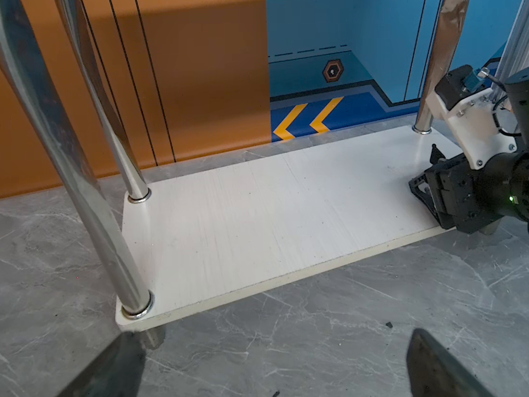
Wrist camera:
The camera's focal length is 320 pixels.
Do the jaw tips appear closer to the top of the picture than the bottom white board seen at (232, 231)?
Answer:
no
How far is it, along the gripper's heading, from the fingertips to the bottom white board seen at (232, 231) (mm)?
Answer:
around 249 mm
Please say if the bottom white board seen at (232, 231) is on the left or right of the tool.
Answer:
left
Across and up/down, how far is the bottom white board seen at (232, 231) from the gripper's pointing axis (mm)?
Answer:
left: 45 mm and down: 151 mm
